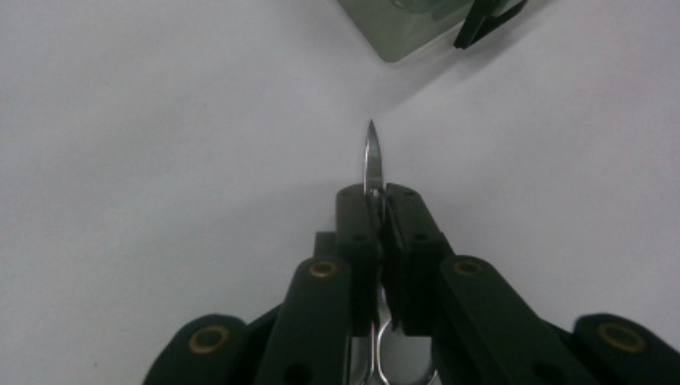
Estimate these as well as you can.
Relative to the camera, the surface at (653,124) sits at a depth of 12cm.
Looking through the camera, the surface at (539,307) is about 11cm away.
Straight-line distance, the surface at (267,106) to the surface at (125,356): 9cm.
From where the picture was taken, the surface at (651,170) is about 12cm away.
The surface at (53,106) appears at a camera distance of 11cm.
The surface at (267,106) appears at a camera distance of 11cm.
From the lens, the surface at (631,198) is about 12cm away.
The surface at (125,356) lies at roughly 10cm from the camera.
